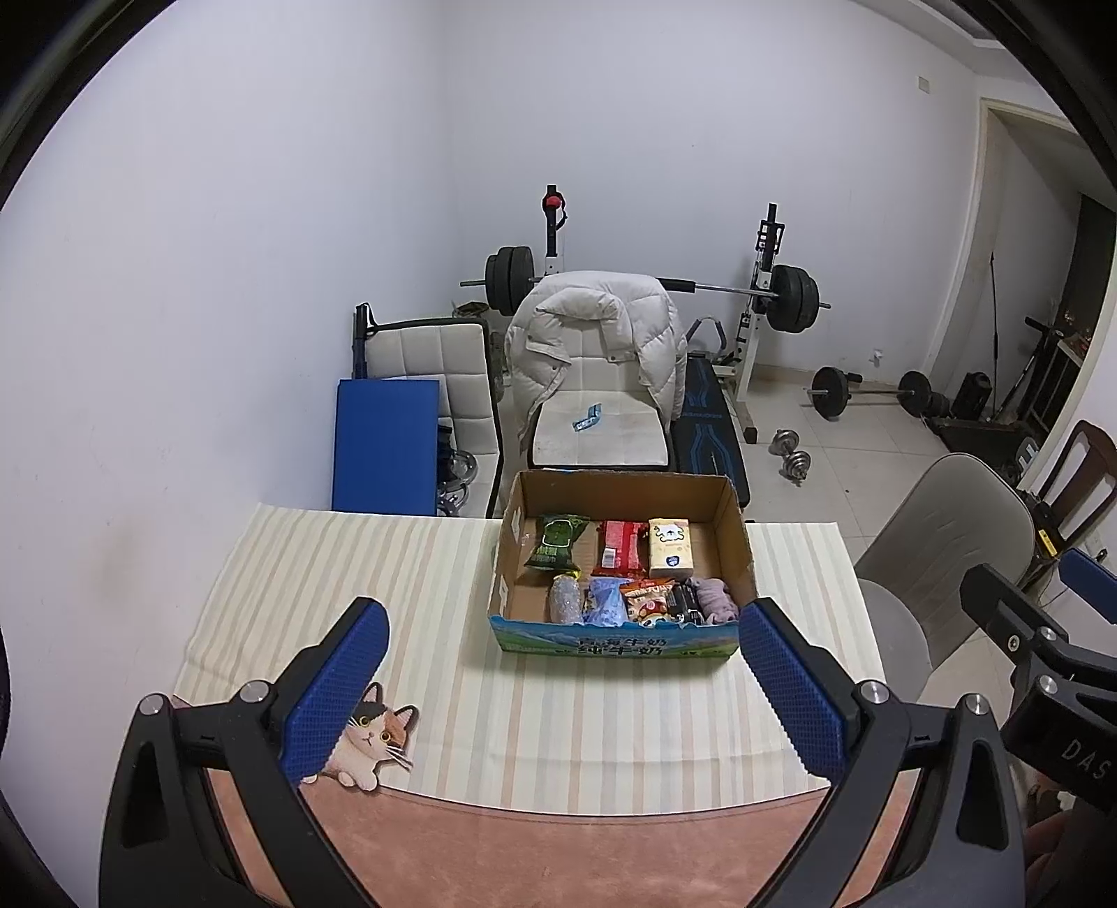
[request] Told to pick the object farther right in the photo, which should the robot choose: the small flat plush cat at (369, 740) or the yellow tissue pack at (669, 547)?
[reply] the yellow tissue pack
[request] Suppose the lens is sharp at the distance of the white puffer jacket at (657, 337). Is the yellow tissue pack at (669, 547) blurry from being behind the focus or in front of the focus?
[reply] in front of the focus
[request] If a photographer sorted just the yellow tissue pack at (669, 547) and the white puffer jacket at (657, 337) into near and far layers, would the white puffer jacket at (657, 337) go in the background or the foreground?
[reply] the background
[request] To slide the small flat plush cat at (369, 740) toward the yellow tissue pack at (669, 547), which way should I push it, right or left, from the camera's view?
[reply] right
[request] After mirroring the image top-to-bottom, which would appear higher, the red packet at (620, 545) or the white puffer jacket at (657, 337)?
[reply] the red packet
[request] To centre the rectangular cardboard box at (734, 517) in a zoomed-in view, which direction should the view window pan, right or left?
[reply] right
